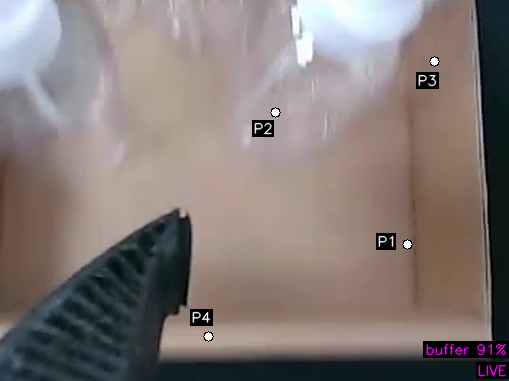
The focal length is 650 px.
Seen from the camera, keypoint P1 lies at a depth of 23.6 cm.
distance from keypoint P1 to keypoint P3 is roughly 6.6 cm
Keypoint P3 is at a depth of 21.6 cm.
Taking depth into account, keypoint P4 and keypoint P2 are 8.9 cm apart.
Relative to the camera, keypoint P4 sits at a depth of 17.6 cm.
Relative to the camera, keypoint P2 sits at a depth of 23.3 cm.
